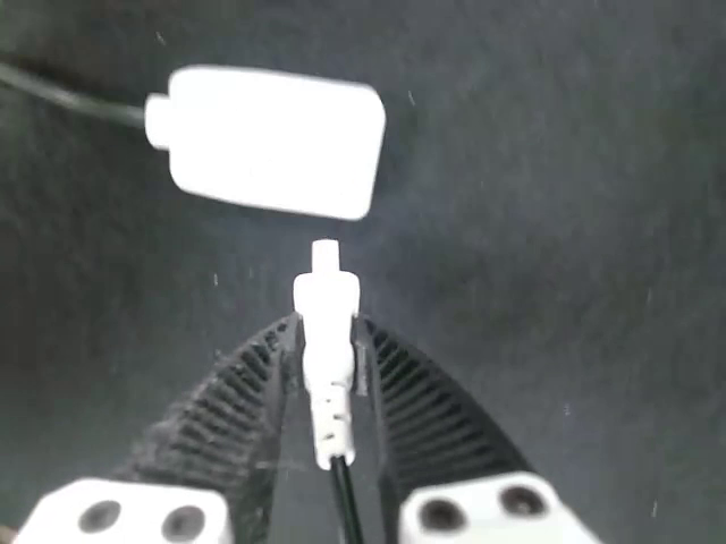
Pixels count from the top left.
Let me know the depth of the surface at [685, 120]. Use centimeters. 13.7 centimeters
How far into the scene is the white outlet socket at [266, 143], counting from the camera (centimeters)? 12.0 centimeters
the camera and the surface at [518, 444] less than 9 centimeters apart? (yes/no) no
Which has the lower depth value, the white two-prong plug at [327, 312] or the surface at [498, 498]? the surface at [498, 498]
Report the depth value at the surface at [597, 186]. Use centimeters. 14.3 centimeters
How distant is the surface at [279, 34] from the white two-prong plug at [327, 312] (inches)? 2.8 inches
